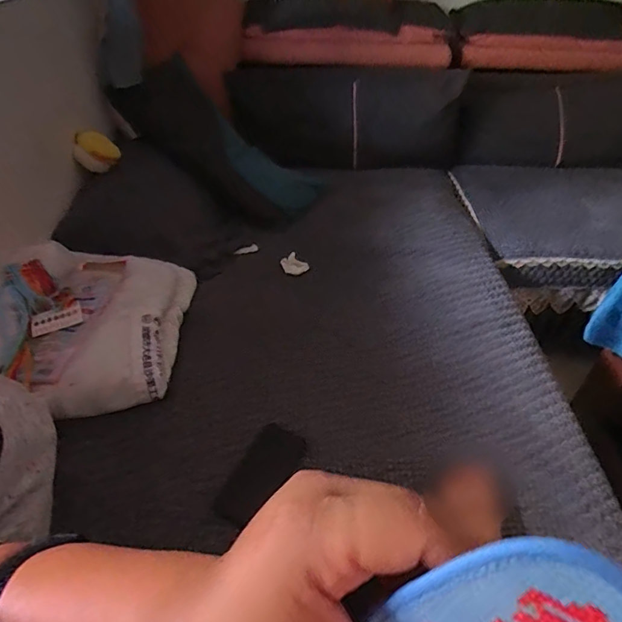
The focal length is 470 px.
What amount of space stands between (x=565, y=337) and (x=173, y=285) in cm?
116.1

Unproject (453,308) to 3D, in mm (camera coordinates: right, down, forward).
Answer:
(318, -5, 1047)

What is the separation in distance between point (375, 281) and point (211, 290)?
14.83 inches

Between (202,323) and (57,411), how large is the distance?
319 mm

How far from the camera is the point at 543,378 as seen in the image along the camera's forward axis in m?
0.925

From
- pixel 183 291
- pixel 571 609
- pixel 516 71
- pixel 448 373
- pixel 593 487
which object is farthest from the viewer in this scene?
pixel 516 71

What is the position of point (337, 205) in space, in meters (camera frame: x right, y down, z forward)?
(0.077, -0.303, 1.345)

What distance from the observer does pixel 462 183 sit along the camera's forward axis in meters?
1.746

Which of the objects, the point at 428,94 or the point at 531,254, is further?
the point at 428,94

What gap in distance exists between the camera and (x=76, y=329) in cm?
84.1

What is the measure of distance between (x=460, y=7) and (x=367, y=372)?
1620mm

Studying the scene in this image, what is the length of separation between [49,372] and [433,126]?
1.424 m

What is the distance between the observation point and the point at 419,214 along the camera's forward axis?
1.413m

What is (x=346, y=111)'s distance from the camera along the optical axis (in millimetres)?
1624

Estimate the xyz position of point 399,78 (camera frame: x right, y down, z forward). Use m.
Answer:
(0.292, -0.765, 1.540)

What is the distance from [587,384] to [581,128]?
1.134 meters

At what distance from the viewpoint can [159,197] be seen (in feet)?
3.982

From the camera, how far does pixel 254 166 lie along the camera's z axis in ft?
4.580

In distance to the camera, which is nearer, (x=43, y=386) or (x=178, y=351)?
(x=43, y=386)

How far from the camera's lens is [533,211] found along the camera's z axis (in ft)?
4.894

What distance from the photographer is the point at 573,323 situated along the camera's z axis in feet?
4.656

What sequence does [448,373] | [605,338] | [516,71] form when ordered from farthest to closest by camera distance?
1. [516,71]
2. [605,338]
3. [448,373]

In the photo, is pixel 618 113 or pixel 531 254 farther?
pixel 618 113
